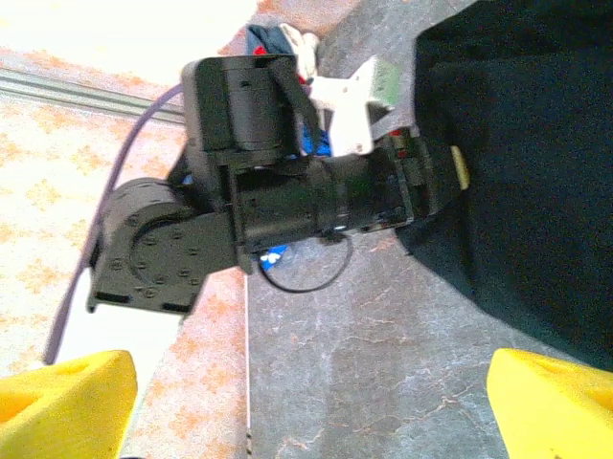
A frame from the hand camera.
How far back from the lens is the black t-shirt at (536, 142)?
0.250 metres
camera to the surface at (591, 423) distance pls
0.061 metres
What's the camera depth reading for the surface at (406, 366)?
0.376 metres
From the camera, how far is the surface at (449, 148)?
0.288 metres
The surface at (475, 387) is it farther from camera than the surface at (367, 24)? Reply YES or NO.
NO
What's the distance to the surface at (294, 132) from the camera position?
0.227 metres
